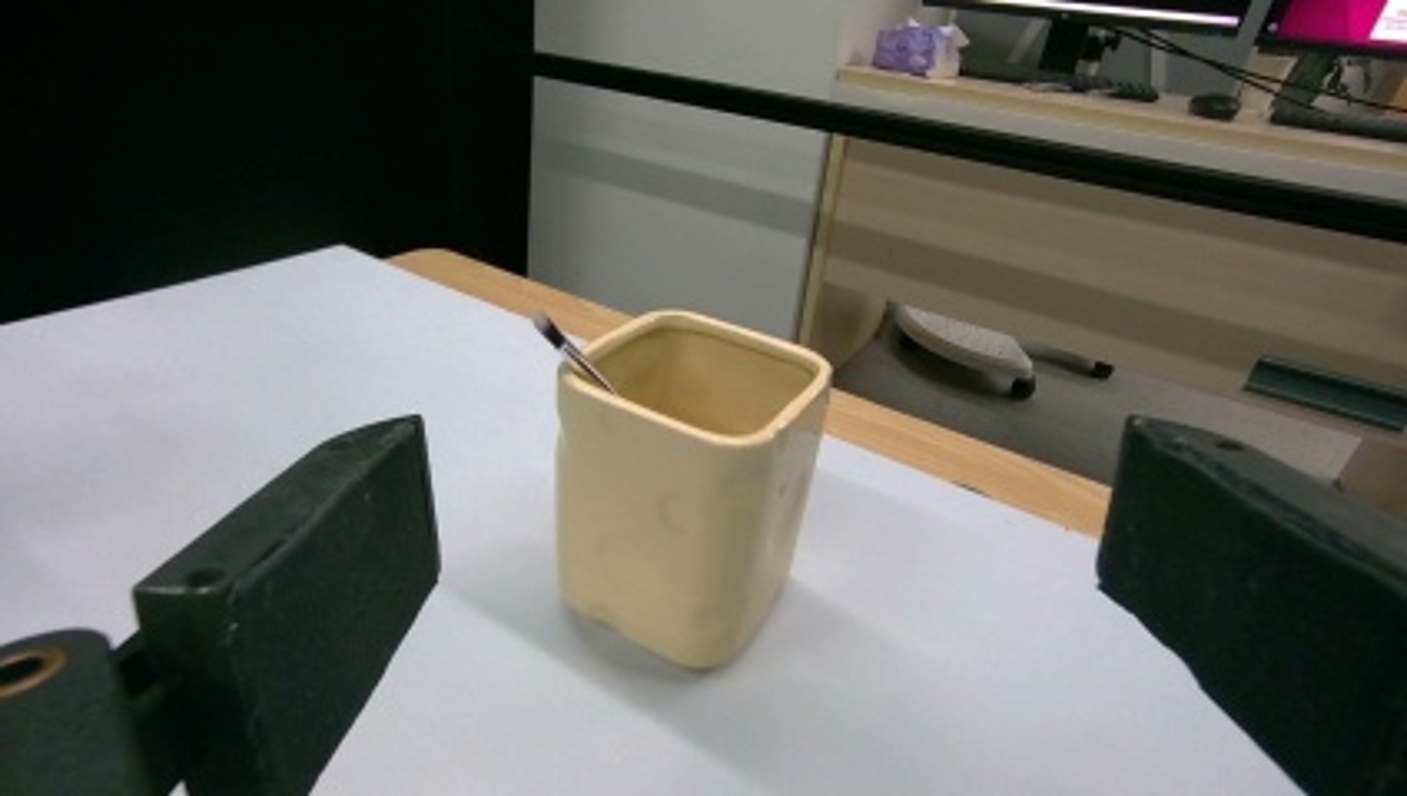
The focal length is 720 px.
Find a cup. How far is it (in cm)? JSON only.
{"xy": [685, 452], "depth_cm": 22.2}
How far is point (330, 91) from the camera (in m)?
1.359
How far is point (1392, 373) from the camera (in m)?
1.082
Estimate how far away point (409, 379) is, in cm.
44.5
